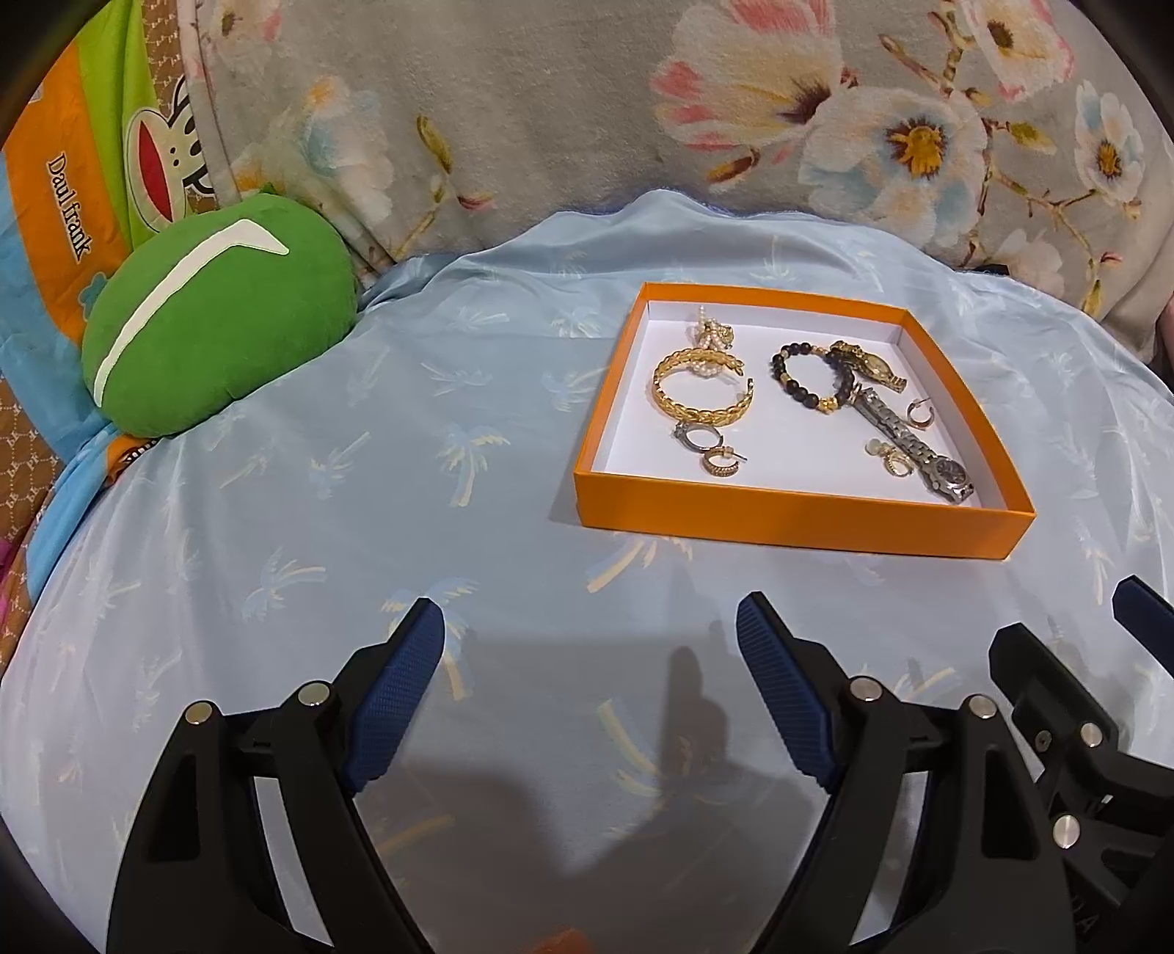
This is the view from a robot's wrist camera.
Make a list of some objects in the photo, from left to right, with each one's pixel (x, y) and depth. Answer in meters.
gold bracelet: [724, 417]; 0.227 m
orange box: [808, 480]; 0.195 m
black bead bracelet: [846, 382]; 0.237 m
gold wristwatch: [872, 366]; 0.244 m
gold earring: [895, 461]; 0.195 m
silver wristwatch: [943, 475]; 0.175 m

